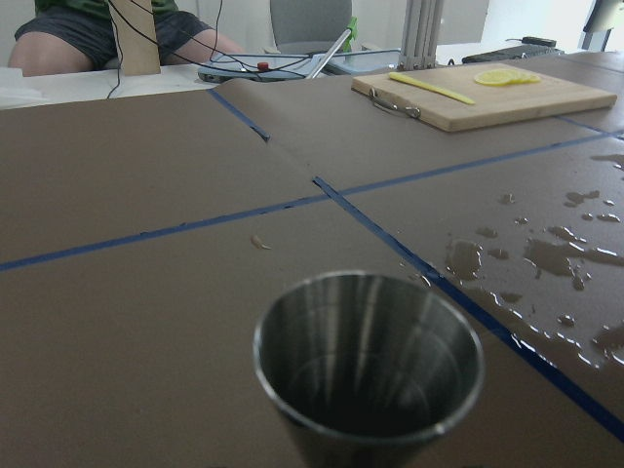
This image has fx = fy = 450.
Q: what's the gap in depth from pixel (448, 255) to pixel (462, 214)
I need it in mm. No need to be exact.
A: 54 millimetres
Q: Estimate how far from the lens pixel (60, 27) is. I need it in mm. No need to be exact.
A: 1282 millimetres
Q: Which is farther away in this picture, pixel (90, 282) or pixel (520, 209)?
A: pixel (520, 209)
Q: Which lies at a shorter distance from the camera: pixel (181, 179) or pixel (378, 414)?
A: pixel (378, 414)
